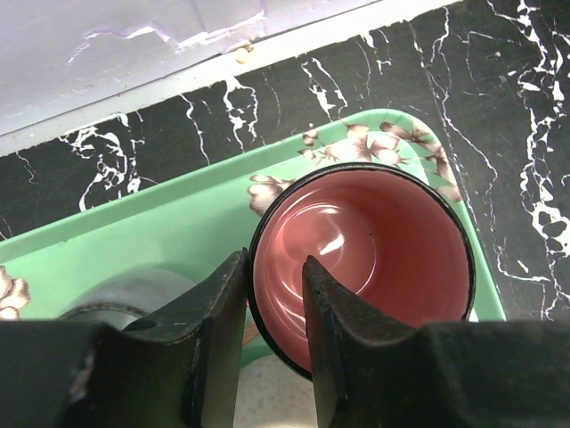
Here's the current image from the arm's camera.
How far off is pixel <483, 267> from whoever took this picture?

23.3 centimetres

Tell me the distance from the viewpoint to pixel <483, 91>.

25.3 centimetres

What is the depth value of pixel <321, 152>?

25.0 centimetres

From the camera, how far is pixel <529, 267>?

25.0 centimetres

Does pixel <327, 161> lie beyond 55 centimetres of the camera? Return a boolean.

false

Can you measure pixel <321, 152> to pixel <327, 161>?

0.8 centimetres

